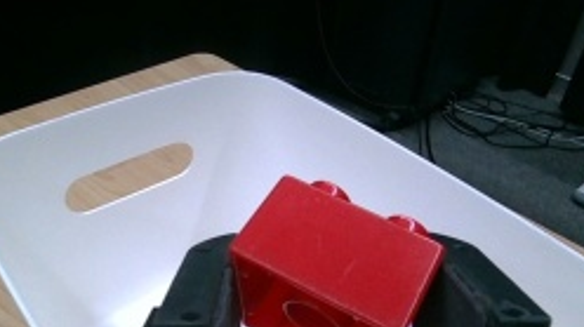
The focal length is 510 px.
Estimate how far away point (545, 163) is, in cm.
173.6
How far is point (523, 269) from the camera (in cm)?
22.4
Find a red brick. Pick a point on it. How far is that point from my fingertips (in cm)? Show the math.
Where the fingertips would meet: at (326, 267), depth ~ 11.2 cm
Red brick: at (335, 281), depth ~ 8.6 cm
Forward = object depth - fingertip depth = 8.6 - 11.2 = -2.6 cm
Right of the fingertips ~ -0.1 cm
Down from the fingertips ~ 0.1 cm
Distance = sqrt(forward**2 + right**2 + down**2) = sqrt((-2.6)**2 + (-0.1)**2 + 0.1**2) = 2.6 cm
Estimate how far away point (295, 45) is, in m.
1.464
